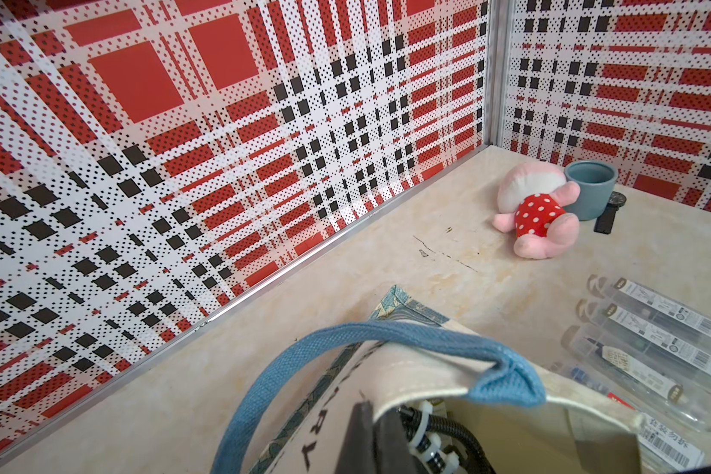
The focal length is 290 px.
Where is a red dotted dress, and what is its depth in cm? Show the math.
Pixel: (537, 211)
Edge pixels: (519, 204), (548, 227)
Size in pixels = √((548 − 519)² + (227 − 204)²) = 37 px
Actual size ≈ 5.6 cm
Distance = focal length × actual size / size in pixels = 290 × 5.6 / 37 = 43.9 cm
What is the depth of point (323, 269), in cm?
57.6
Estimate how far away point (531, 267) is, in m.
0.47
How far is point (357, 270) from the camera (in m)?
0.55
